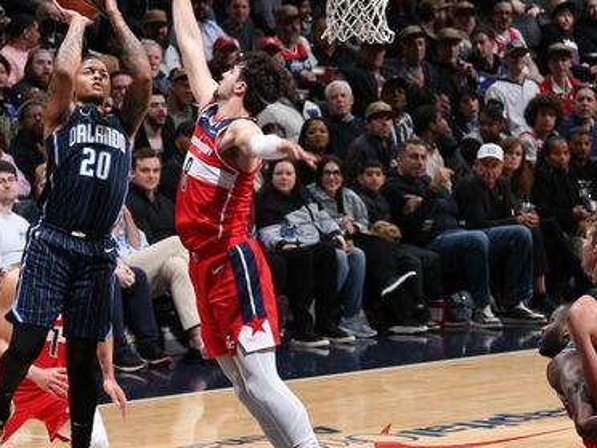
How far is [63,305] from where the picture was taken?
606 inches

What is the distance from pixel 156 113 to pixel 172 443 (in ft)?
20.0

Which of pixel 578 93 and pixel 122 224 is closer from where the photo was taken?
pixel 122 224

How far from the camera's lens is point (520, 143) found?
29122 mm

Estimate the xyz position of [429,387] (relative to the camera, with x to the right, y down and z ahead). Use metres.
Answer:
(0.85, 1.06, 23.72)

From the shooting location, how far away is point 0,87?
86.6 feet

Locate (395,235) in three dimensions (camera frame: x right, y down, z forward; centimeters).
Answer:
(73, 8, 2744)

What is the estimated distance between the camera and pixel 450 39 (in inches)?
1206

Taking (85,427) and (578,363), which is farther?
(85,427)

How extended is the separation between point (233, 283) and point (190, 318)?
32.1ft

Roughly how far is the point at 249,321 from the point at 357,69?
47.5 ft

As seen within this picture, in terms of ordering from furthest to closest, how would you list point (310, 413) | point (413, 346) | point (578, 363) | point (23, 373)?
1. point (413, 346)
2. point (310, 413)
3. point (23, 373)
4. point (578, 363)

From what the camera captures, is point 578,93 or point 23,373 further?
point 578,93

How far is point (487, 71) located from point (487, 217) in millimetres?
3626

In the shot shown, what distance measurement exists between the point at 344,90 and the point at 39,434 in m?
7.34

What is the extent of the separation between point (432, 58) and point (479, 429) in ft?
34.1

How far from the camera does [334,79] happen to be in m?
29.4

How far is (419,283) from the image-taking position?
27280 mm

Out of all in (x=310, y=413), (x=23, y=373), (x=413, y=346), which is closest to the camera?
(x=23, y=373)

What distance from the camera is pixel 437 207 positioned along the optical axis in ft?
92.2

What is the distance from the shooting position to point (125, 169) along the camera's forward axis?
51.0ft

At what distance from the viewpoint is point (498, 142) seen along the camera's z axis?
2915cm

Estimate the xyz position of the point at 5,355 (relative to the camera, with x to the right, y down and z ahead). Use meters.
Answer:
(-1.22, 0.55, 15.28)
